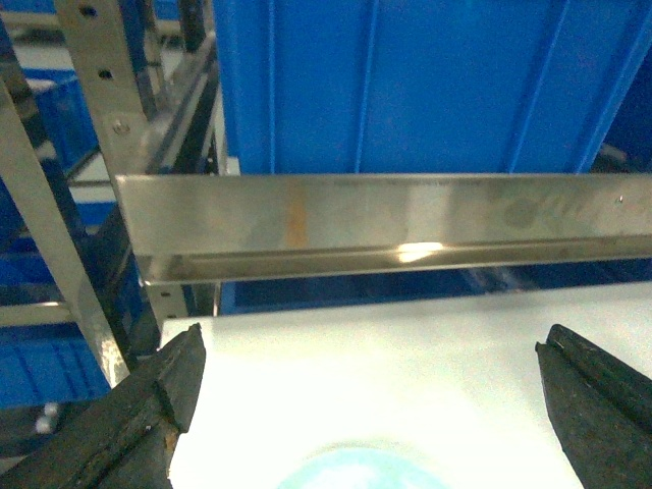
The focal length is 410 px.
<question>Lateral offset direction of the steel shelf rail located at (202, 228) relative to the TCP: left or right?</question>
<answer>Left.</answer>
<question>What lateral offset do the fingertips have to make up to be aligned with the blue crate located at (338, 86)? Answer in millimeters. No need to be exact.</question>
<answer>5 mm to the left.</answer>
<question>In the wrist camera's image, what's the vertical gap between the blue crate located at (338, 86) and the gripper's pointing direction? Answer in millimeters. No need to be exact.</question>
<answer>26 mm up.</answer>
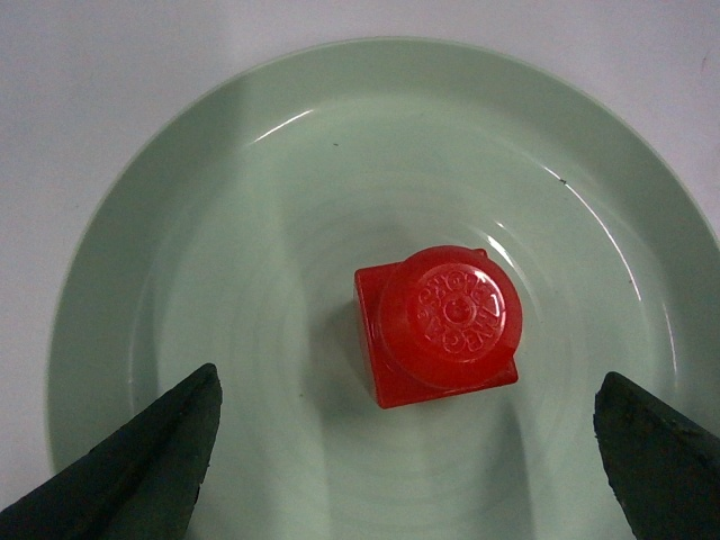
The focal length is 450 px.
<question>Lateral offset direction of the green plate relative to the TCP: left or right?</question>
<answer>Left.</answer>
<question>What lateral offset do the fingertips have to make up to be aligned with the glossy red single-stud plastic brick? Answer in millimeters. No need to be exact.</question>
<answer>5 mm to the right.</answer>
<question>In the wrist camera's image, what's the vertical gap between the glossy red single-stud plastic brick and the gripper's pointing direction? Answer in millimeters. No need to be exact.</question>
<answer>23 mm up.</answer>
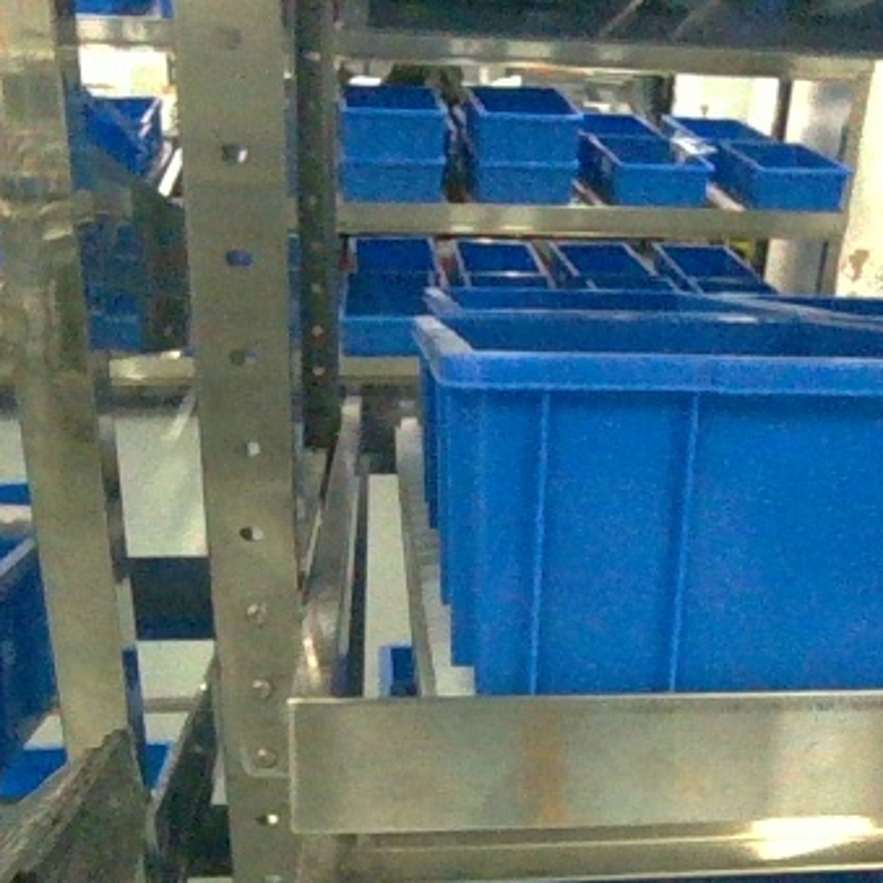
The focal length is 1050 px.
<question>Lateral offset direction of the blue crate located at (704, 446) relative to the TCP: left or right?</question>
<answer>Right.</answer>
